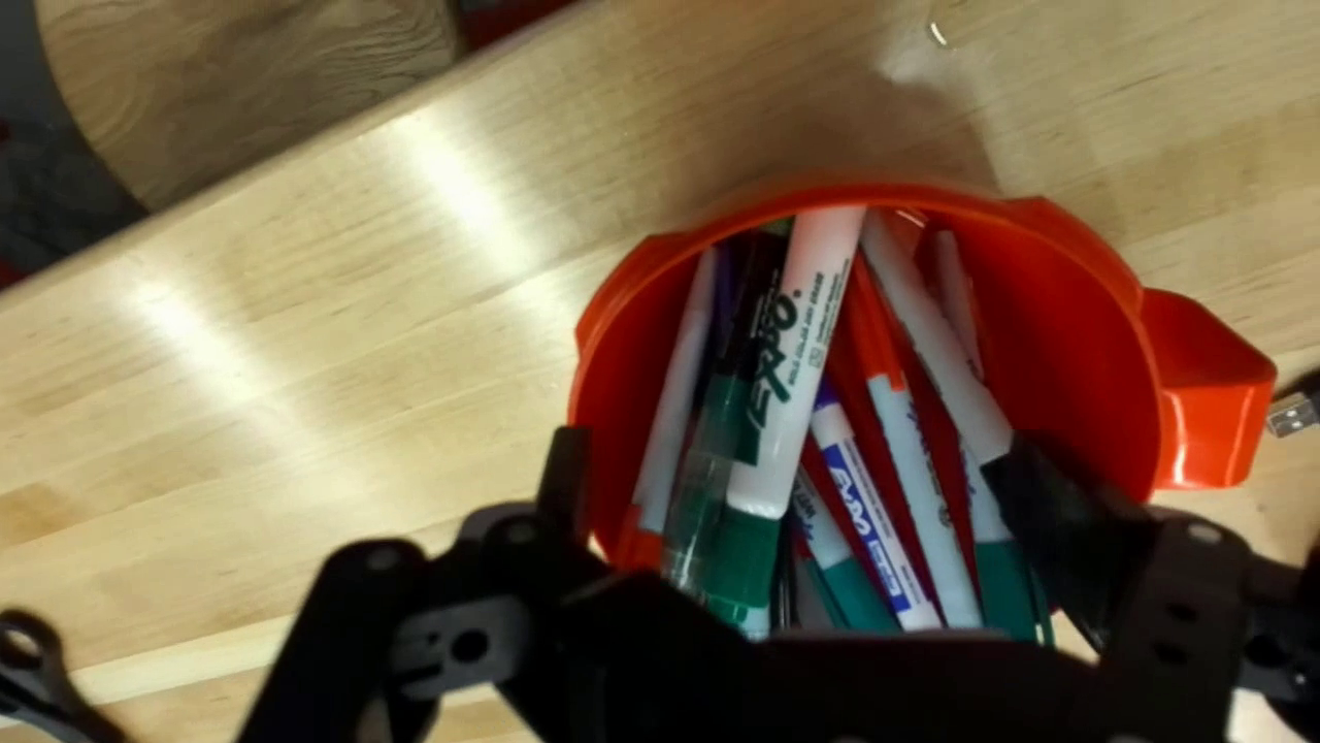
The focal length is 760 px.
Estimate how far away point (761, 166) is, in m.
0.23
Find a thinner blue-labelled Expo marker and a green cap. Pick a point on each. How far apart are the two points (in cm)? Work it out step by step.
Thinner blue-labelled Expo marker: at (831, 429), depth: about 20.4 cm
Green cap: at (739, 569), depth: about 19.0 cm
Gap in the image plane: about 4.3 cm
Depth gap = 20.4 - 19.0 = 1.4 cm
Distance = sqrt(gap in the image plane^2 + depth gap^2) = sqrt(4.3^2 + 1.4^2) = 4.5 cm
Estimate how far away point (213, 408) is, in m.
0.30
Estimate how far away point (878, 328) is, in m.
0.20
